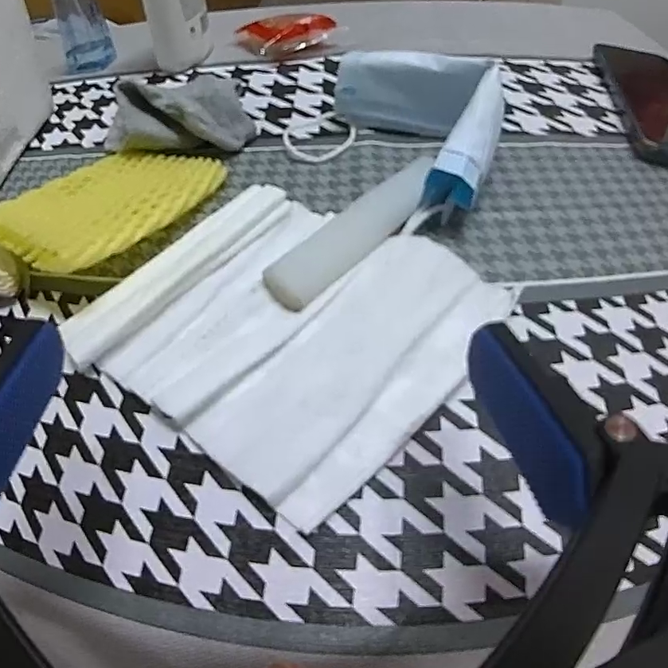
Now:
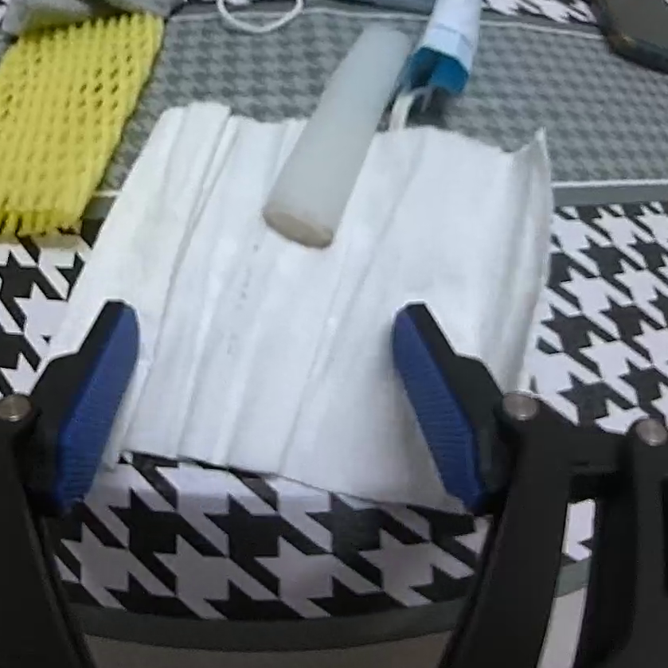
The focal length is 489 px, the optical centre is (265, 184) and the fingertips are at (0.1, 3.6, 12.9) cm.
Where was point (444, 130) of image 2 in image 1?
[443, 239]
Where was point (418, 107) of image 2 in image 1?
[436, 221]
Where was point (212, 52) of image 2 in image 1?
[276, 179]
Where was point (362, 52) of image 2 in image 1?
[395, 178]
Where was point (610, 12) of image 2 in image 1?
[636, 120]
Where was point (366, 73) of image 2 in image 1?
[395, 195]
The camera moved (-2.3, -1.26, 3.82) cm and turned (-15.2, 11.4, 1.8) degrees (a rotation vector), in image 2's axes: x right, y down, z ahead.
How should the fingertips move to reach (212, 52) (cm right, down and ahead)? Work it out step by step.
In image 1: (276, 179)
Lens distortion: small
With the camera's turn undone = (276, 179) rotated by (15.2, -11.4, -1.8) degrees = (173, 45)
Parallax in x = 173 − 212 = -39 px
Pixels from centre = 173 − 265 = -92 px
Depth = (focal length × move right − pixels from centre × move ahead) ÷ parallax = (489 × (-2.3) − (-92) × 3.82) ÷ (-39) = (-1124.7 − (-351.44)) ÷ (-39) = -773.26 ÷ (-39) = 19.8 cm
Right of the camera = (x − centre x) × depth ÷ focal length = (212 − 265) × 19.8 ÷ 489 = -2.1 cm
Down from the camera = (y − centre y) × depth ÷ focal length = (52 − 184) × 19.8 ÷ 489 = -5.3 cm
From the fingertips = (right, down, depth) − fingertips = (-2.1, -5.3, 19.8) − (0.1, 3.6, 12.9) = (-2.2, -8.9, 6.9) cm
Between the fingers? no
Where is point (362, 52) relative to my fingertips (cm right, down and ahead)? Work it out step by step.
In image 1: (395, 178)
Lens distortion: small
With the camera's turn undone = (395, 178) rotated by (15.2, -11.4, -1.8) degrees = (295, 44)
Parallax in x = 295 − 362 = -67 px
Pixels from centre = 295 − 265 = 30 px
Depth = (focal length × move right − pixels from centre × move ahead) ÷ parallax = (489 × (-2.3) − 30 × 3.82) ÷ (-67) = (-1124.7 − 114.6) ÷ (-67) = -1239.3 ÷ (-67) = 18.5 cm
Right of the camera ≈ 3.8 cm
Down from the camera ≈ -5.2 cm
From the fingertips = (right, down, depth) − fingertips = (3.8, -5.2, 18.5) − (0.1, 3.6, 12.9) = (3.7, -8.8, 5.6) cm
Between the fingers? no
